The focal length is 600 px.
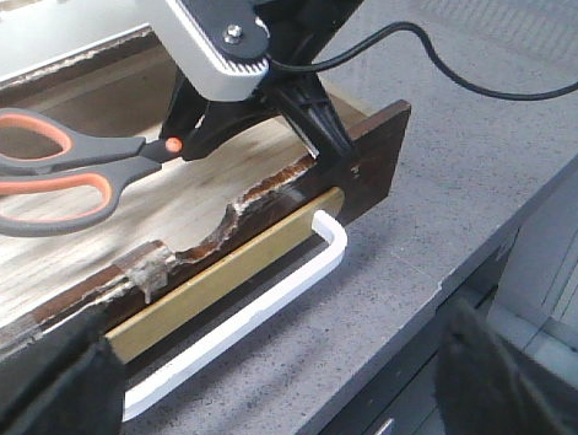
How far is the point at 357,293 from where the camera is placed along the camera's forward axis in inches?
19.16

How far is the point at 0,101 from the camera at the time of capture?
324mm

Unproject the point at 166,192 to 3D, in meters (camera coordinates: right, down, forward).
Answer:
(-0.080, -0.016, 0.390)

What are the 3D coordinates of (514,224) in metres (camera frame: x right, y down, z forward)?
(0.210, 0.006, 0.564)

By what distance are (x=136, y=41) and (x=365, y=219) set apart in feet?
0.864

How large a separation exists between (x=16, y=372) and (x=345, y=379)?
1.227 ft

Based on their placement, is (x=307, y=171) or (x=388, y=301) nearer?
(x=307, y=171)

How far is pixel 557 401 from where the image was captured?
81mm

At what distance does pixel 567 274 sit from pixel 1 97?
113.0cm

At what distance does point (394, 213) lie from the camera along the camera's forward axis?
1.800 ft

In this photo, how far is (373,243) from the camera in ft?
1.715

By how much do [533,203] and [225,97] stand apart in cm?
41.9

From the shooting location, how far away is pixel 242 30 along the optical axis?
9.34 inches

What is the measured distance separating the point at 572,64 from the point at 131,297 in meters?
0.651

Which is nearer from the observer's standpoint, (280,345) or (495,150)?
(280,345)

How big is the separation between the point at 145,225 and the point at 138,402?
14.2cm

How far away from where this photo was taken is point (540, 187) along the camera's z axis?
57.5 cm

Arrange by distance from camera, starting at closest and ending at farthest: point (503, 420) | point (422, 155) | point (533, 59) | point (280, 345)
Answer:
1. point (503, 420)
2. point (280, 345)
3. point (422, 155)
4. point (533, 59)

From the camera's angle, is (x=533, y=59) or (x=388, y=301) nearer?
(x=388, y=301)

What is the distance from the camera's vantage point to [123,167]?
0.327 m

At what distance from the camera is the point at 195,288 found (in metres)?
0.292

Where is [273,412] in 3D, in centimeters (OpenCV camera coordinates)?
(-1.1, 13.4, 41.5)

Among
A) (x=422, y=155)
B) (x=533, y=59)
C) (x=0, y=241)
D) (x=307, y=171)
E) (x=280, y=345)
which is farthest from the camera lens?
(x=533, y=59)
